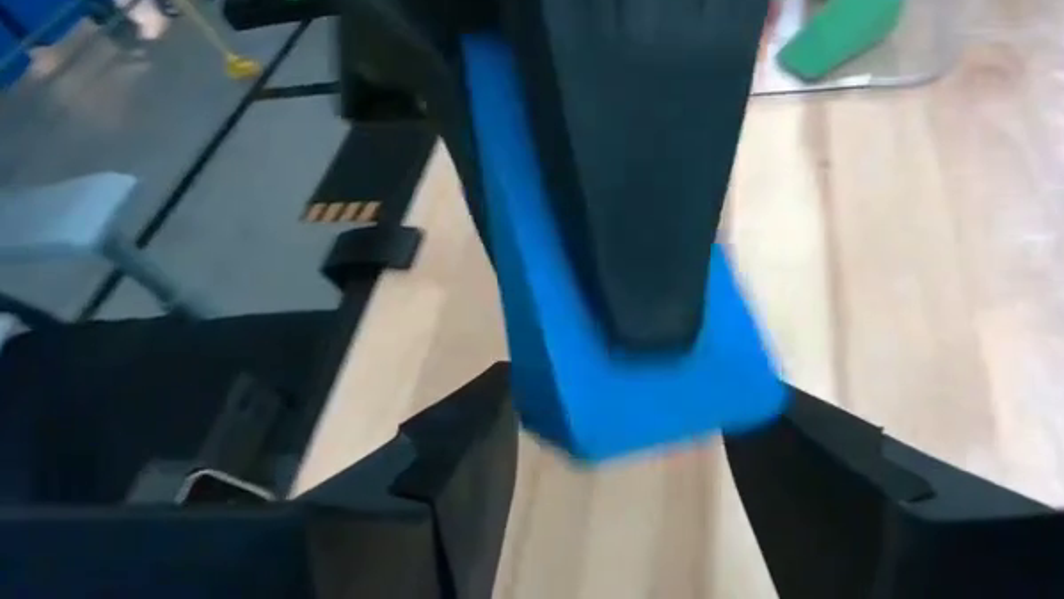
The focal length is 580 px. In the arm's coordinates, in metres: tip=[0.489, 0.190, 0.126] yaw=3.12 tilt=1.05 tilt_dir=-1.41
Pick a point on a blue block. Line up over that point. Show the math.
Blue block: pixel (610, 402)
Spot straight below the gripper: (627, 379)
Error right in the image ≈ 0.006 m (as if seen from straight overhead; perspective puts the point's pixel left of the landing spot)
Error up in the image ≈ -0.024 m
Image right, in the arm's axes = (cos(yaw), sin(yaw)) = (cos(3.12), sin(3.12)) = (-1.000, 0.022)
Image up, in the arm's axes = (-sin(yaw), cos(yaw)) = (-0.022, -1.000)
Move = error right × image right + error up × image up = 0.006 × (-1.000, 0.022) + (-0.024) × (-0.022, -1.000) = (-0.005, 0.024) m
Goal = tip + move = (0.489, 0.190) + (-0.005, 0.024) = (0.484, 0.214) m
Distance to move = √((-0.005)² + 0.024²) = 0.025 m
Lined up already (within 0.02 m)? 0.025 ≥ 0.02, so no
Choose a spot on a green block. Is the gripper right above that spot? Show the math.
Green block: pixel (855, 20)
Spot straight below the gripper: (627, 379)
Error right in the image ≈ 0.119 m
Error up in the image ≈ 0.252 m
Image right, in the arm's axes = (cos(yaw), sin(yaw)) = (cos(3.12), sin(3.12)) = (-1.000, 0.022)
Image up, in the arm's axes = (-sin(yaw), cos(yaw)) = (-0.022, -1.000)
Move = error right × image right + error up × image up = 0.119 × (-1.000, 0.022) + 0.252 × (-0.022, -1.000) = (-0.125, -0.249) m
Goal = tip + move = (0.489, 0.190) + (-0.125, -0.249) = (0.364, -0.059) m
Distance to move = √((-0.125)² + (-0.249)²) = 0.279 m
Lined up (within 0.02 m)? 0.279 ≥ 0.02, so no
